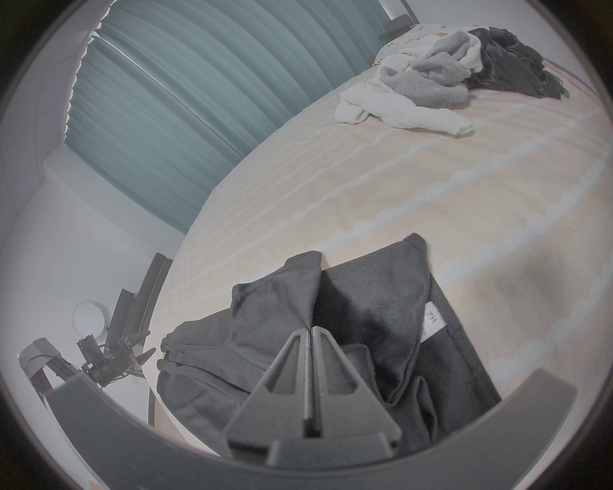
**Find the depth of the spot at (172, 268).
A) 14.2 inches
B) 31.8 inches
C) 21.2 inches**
B)

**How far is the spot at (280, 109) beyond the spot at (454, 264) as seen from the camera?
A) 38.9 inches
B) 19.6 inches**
A)

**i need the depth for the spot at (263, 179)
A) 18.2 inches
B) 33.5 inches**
A)

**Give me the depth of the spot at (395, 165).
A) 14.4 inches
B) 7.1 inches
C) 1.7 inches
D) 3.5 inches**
B)

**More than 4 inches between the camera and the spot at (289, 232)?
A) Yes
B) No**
A)

